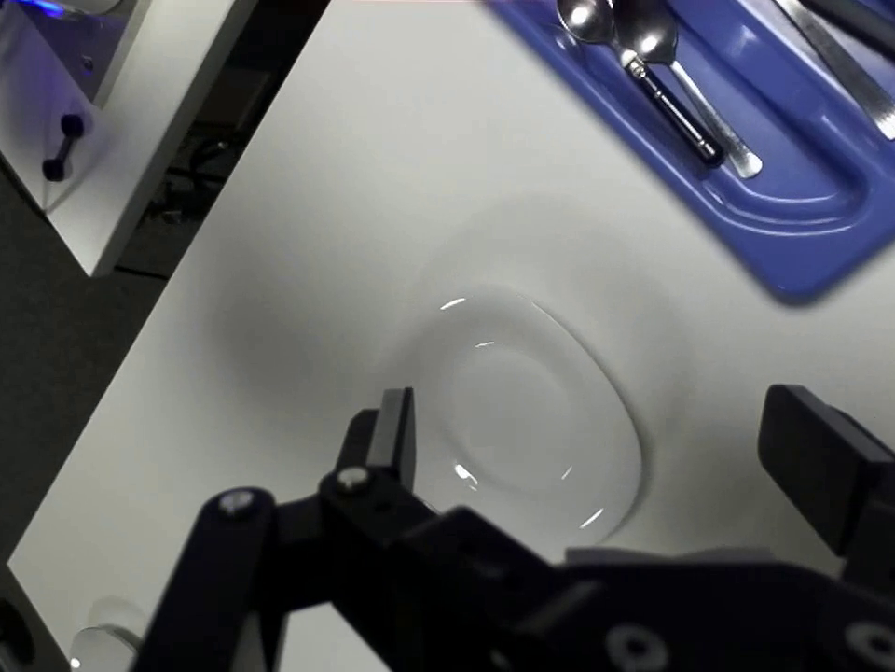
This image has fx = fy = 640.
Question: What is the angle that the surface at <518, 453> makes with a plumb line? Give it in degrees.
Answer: ~90°

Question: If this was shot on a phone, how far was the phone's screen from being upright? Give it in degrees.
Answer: ~56°

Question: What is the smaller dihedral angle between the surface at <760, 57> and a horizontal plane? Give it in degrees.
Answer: ~5°

